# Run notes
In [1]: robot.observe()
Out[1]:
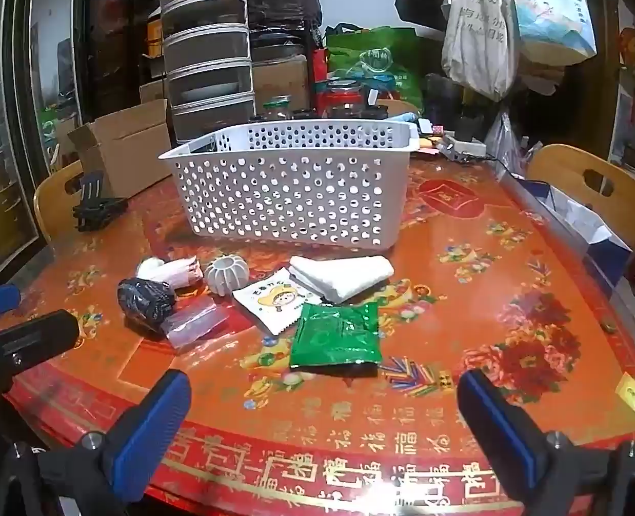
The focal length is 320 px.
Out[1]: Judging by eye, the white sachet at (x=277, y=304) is 10.6 inches from the camera.
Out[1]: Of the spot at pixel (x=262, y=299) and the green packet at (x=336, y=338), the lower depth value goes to the green packet at (x=336, y=338).
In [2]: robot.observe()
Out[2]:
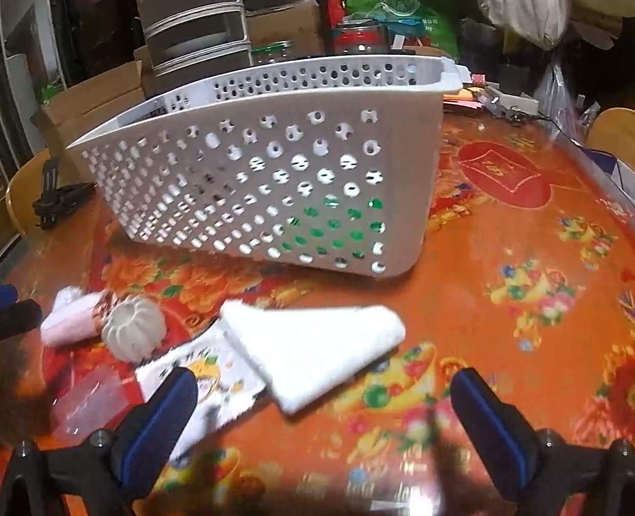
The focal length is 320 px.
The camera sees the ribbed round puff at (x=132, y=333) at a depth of 6.1 inches.
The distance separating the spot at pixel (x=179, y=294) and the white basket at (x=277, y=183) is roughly 4.9 inches.
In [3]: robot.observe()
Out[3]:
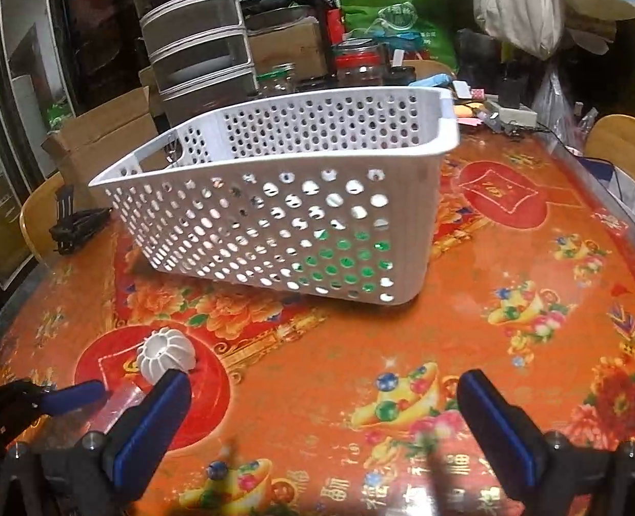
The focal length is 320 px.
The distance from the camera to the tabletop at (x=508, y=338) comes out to 7.2 inches.
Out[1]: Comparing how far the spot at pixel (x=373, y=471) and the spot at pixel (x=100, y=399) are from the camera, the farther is the spot at pixel (x=100, y=399).
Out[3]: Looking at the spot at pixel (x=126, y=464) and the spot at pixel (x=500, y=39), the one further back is the spot at pixel (x=500, y=39).
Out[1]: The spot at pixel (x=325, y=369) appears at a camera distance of 8.8 inches.
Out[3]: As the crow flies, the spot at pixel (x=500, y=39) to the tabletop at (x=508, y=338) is 31.8 inches.
